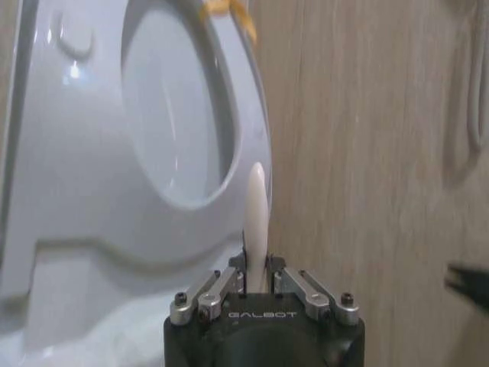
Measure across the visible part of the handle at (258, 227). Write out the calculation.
Real span ≈ 2.1 cm
Edges: (244, 227), (268, 227)
Apparent span = 268 − 244 = 24 px
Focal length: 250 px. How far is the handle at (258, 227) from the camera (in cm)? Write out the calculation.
Depth = focal length × real span ÷ apparent span = 250 × 2.1 ÷ 24 = 21.9 cm
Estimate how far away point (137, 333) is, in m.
0.300
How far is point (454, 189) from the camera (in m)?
0.517
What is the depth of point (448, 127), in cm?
53.2
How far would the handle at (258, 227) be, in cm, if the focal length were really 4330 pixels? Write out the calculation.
Depth = focal length × real span ÷ apparent span = 4330 × 2.1 ÷ 24 = 378.9 cm
